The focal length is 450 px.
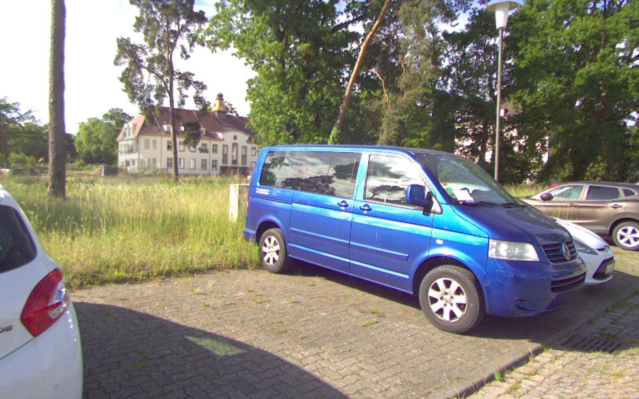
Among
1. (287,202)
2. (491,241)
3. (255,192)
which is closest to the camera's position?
(491,241)

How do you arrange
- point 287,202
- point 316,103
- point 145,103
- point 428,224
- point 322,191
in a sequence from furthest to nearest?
point 145,103 > point 316,103 > point 287,202 > point 322,191 > point 428,224

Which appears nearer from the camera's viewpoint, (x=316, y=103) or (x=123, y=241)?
(x=123, y=241)

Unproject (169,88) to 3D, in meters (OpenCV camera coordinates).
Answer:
(-15.87, -11.36, 46.05)

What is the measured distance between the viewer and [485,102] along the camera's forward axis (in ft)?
124

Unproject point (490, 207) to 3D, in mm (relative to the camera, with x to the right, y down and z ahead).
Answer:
(1766, 72, 4813)

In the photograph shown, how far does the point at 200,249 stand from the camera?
23.9 ft

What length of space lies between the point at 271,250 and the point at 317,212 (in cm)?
119

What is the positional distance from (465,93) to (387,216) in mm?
38243

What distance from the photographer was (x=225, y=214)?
8.50 metres

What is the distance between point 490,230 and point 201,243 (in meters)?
4.76

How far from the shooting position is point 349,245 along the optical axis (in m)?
5.76

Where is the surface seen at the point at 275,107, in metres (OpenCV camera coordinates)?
(-3.78, -7.55, 37.86)

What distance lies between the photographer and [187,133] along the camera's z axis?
46.2 metres

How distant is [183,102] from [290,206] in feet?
150

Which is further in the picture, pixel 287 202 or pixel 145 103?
pixel 145 103

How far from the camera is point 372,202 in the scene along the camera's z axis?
18.2 feet

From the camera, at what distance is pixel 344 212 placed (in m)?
5.81

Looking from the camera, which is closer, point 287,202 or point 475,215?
point 475,215

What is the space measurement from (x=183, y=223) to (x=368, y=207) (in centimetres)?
435

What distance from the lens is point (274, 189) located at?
6.89m

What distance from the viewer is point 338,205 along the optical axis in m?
5.93

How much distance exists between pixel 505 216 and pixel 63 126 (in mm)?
13243
